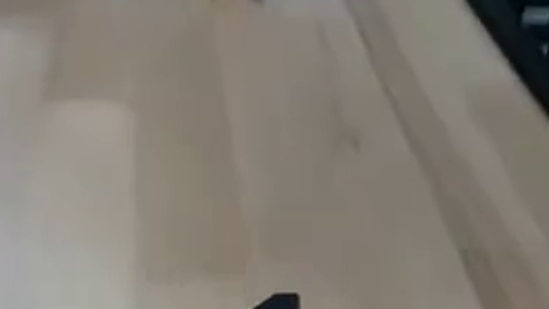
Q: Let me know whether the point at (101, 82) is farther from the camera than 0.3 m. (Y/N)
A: Y
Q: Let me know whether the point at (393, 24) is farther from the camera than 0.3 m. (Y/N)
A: Y
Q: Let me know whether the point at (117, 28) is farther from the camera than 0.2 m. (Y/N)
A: Y
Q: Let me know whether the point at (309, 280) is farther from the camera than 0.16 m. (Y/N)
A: Y
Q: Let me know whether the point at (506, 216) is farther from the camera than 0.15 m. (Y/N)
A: Y
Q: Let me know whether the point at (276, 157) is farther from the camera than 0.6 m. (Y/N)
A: N
